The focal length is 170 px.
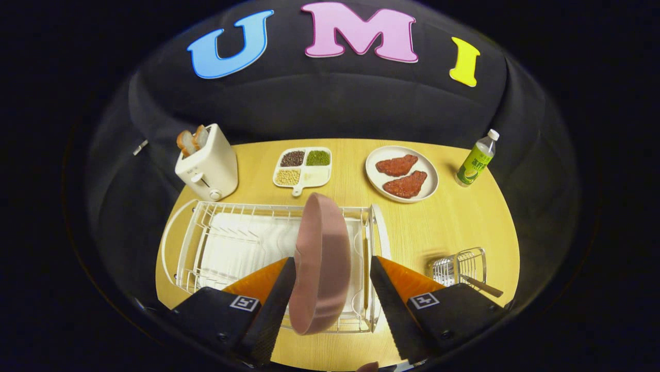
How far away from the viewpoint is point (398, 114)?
51.6 centimetres

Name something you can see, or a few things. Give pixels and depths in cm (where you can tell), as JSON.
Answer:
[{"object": "spoon", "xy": [482, 285]}, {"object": "round wooden worktop", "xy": [464, 227], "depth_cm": 32.8}, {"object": "pink plate", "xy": [322, 263]}, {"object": "green bottle", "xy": [477, 160], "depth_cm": 31.7}, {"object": "small wire basket", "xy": [464, 266]}, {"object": "white wire dish rack", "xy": [232, 243]}]

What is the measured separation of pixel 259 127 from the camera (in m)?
0.536

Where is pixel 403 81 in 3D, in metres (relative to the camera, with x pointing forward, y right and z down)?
(0.399, 0.225, -0.415)

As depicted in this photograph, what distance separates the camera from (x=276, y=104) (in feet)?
1.518

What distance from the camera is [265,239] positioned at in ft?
1.052

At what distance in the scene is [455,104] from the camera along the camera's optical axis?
0.444 m

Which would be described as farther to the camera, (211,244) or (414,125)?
(414,125)

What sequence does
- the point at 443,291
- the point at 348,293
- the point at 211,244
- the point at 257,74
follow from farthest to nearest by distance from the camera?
the point at 257,74, the point at 211,244, the point at 348,293, the point at 443,291

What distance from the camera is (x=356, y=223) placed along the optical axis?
13.53 inches

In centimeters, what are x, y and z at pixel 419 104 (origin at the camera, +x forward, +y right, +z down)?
(47.1, 30.5, -36.4)

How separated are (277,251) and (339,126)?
49.4 cm

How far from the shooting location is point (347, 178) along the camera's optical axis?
0.433 metres

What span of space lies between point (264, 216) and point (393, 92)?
22.46 inches

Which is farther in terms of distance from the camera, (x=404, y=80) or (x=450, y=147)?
(x=450, y=147)

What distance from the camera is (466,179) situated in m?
0.378

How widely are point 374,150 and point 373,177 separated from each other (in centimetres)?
10.0

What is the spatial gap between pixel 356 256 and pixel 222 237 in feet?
0.993
